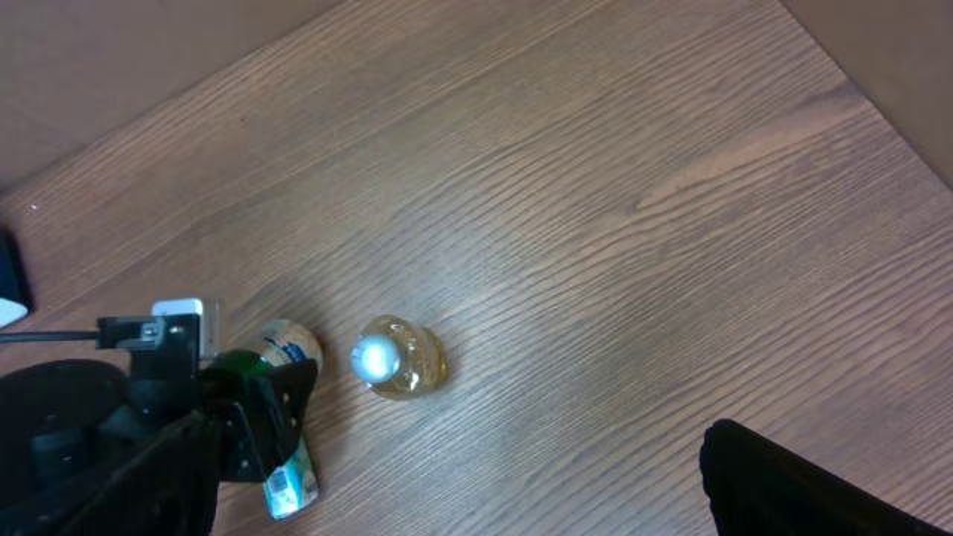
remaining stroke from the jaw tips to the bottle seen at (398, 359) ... 9.3 inches
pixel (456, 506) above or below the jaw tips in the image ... below
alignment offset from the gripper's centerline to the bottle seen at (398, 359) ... left: 2.3 inches, down: 5.9 inches
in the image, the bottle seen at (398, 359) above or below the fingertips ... above
